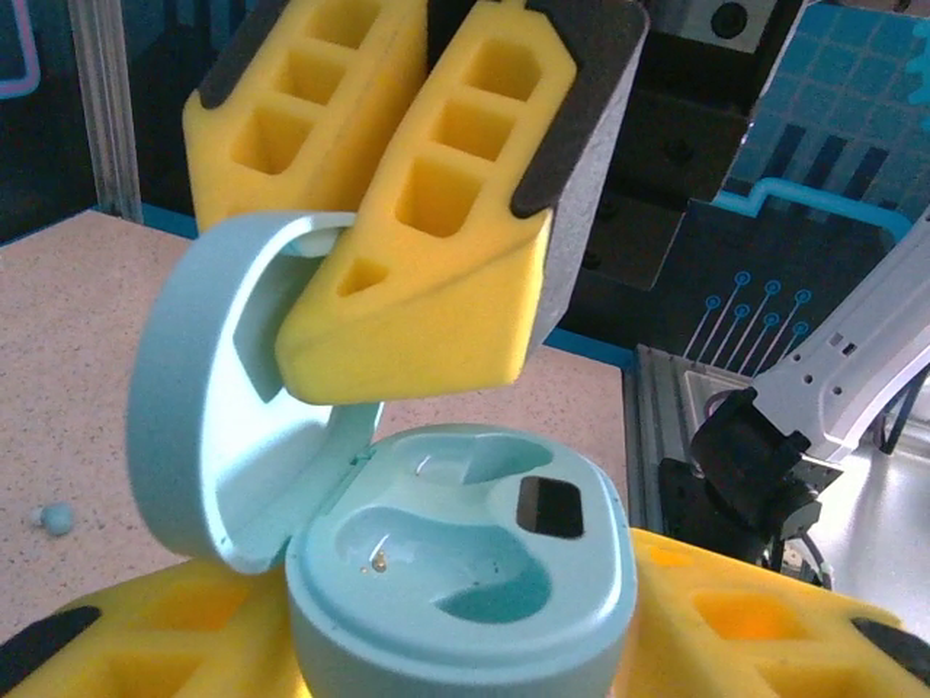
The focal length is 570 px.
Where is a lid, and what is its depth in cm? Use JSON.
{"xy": [196, 423], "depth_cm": 4.5}
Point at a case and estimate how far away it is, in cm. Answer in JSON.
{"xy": [465, 567], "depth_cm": 6.3}
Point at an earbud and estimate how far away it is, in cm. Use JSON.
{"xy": [54, 516], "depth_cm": 36.3}
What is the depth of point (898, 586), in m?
0.493
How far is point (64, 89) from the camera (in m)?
0.656
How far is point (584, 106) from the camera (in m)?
0.072
